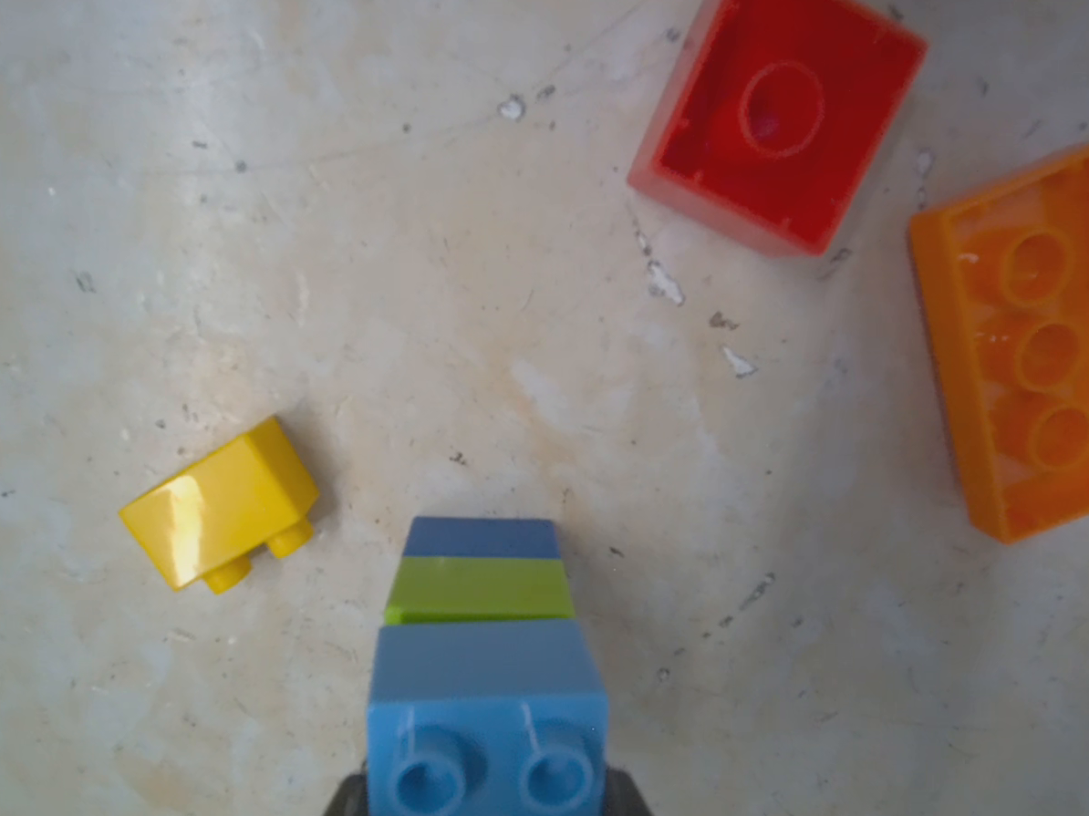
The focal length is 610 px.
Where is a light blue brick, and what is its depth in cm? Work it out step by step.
Position in the image: (487, 697)
Opposite edges: (368, 784), (603, 784)
Span in pixels = 603 - 368 = 235 px
Physical span ≈ 3.1 cm
Depth = focal length * physical span / span in pixels = 610 * 3.1 / 235 = 8.0 cm
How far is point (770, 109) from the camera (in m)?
0.102
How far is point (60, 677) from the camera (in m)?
0.148
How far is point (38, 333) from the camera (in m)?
0.128
